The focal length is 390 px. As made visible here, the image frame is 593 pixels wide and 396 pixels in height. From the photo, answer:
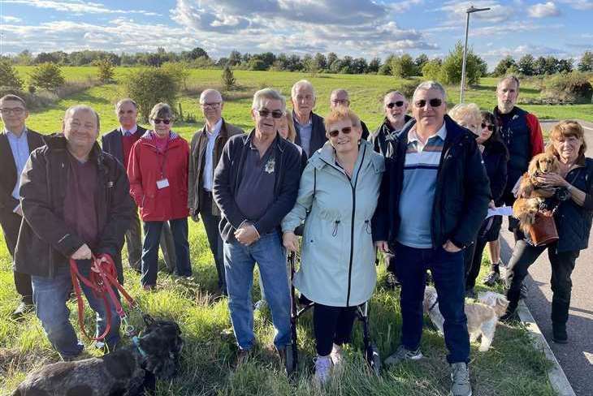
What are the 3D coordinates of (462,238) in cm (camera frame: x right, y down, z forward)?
(121, 29, 285)

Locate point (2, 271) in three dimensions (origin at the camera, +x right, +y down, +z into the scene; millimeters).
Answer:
(-4028, 1008, 5340)

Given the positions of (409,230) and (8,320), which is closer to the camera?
(409,230)

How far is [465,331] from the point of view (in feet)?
10.2

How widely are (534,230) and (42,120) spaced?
31119 mm

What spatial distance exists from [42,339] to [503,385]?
4.00 metres

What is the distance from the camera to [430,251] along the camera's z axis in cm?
307

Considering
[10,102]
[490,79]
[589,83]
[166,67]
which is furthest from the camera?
[490,79]

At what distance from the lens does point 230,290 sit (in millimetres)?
3389

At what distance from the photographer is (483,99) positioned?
3466 centimetres

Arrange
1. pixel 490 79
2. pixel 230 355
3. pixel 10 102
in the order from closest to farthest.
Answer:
pixel 230 355
pixel 10 102
pixel 490 79

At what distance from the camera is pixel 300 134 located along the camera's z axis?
467 centimetres

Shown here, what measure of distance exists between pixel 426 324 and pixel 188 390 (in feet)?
7.78

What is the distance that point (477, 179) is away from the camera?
9.28 feet

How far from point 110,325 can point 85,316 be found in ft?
4.24

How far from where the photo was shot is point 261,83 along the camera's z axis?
5022cm

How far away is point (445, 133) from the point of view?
113 inches

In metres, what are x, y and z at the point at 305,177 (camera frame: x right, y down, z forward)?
(0.07, -0.16, 3.04)

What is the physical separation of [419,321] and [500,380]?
0.74 meters

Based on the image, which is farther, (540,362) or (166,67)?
(166,67)

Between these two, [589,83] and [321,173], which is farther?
[589,83]

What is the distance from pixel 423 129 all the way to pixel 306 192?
1006 millimetres

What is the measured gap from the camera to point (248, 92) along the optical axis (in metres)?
44.8
